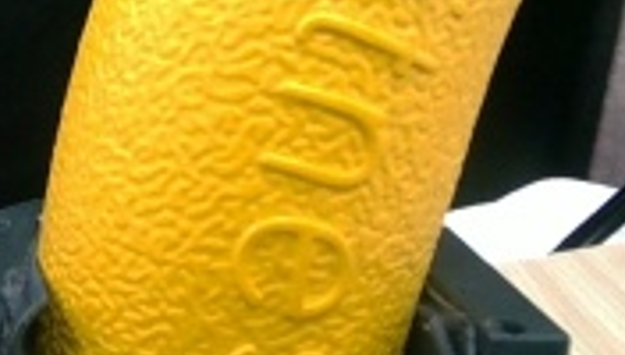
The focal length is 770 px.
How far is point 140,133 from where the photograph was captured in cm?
7.2

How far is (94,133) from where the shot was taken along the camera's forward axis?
7.4 centimetres

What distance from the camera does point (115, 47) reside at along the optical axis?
0.240 ft

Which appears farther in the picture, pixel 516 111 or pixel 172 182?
pixel 516 111

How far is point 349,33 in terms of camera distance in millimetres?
71

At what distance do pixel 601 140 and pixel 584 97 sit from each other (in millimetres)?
118

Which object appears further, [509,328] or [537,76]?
[537,76]

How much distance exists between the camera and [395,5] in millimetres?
72

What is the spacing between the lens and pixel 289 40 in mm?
70

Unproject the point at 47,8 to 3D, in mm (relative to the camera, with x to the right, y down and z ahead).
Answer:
(-400, -259, 1137)

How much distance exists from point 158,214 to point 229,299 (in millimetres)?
10

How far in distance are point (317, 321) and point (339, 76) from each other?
23mm

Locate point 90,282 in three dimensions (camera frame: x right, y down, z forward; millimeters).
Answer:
(-22, 10, 74)

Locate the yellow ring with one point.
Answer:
(261,221)

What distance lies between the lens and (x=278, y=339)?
0.074m

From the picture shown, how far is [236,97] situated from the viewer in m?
0.070

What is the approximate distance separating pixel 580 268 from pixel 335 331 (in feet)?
2.002
